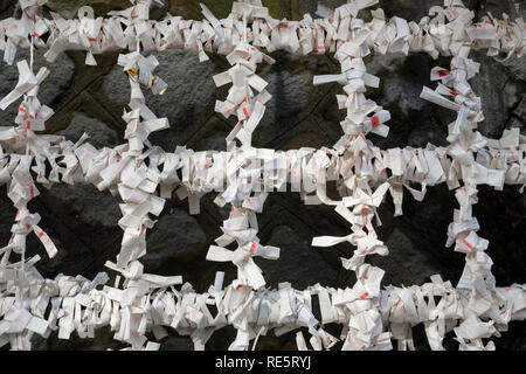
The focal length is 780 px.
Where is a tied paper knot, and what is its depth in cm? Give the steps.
Position in the image: (246, 261)
Endpoints: (207, 253), (278, 257)
Size in pixels = sqrt((278 - 207)^2 + (257 - 253)^2) = 71 px
Real size ≈ 9.0 cm
Depth = focal length * real size / size in pixels = 780 * 9.0 / 71 = 98.9 cm
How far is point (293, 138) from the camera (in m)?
1.295
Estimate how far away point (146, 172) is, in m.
0.983
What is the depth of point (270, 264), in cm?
129.7
